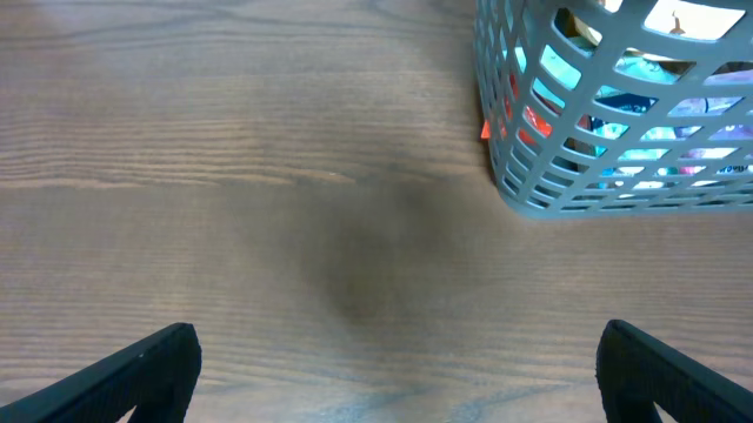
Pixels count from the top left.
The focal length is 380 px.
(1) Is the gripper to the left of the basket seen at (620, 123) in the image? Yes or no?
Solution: Yes.
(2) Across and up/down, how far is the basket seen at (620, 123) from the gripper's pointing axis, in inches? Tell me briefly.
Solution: Move the gripper 4.6in to the right and 1.2in up.
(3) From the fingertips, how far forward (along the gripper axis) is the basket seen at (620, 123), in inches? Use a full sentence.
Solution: Moving straight along its axis, the tool tip reaches the level of the basket seen at (620, 123) after 4.4in.
